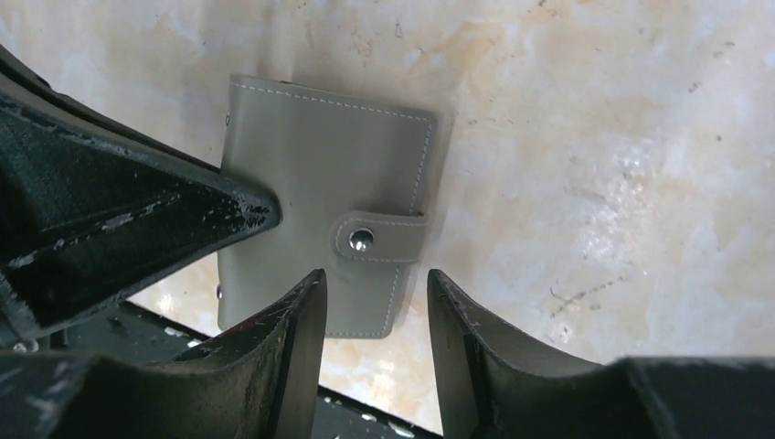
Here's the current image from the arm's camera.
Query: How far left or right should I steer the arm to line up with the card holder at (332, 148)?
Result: Left: 0.6 inches
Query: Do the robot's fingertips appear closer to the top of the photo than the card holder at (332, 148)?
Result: No
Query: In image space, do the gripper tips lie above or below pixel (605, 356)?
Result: Above
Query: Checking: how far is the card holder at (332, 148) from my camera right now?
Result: About 5.8 inches
